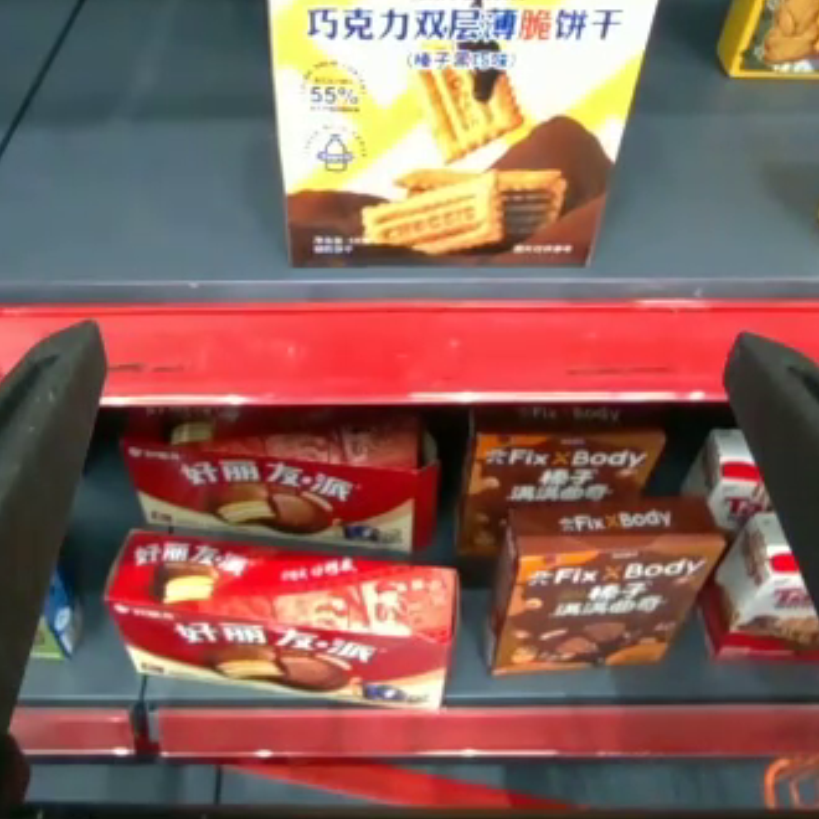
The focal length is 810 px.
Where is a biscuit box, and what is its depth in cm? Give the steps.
Location: (326, 626)
Endpoints: (104, 599), (449, 641)
Size in the image = √((449 − 104)² + (641 − 599)²) = 348 px
Real size ≈ 22.3 cm
Depth = focal length × real size / size in the image = 810 × 22.3 / 348 = 51.9 cm
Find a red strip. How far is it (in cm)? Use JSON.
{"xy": [425, 787], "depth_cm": 60.8}
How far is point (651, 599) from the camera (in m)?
0.489
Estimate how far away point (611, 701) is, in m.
0.546
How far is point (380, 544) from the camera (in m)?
0.644
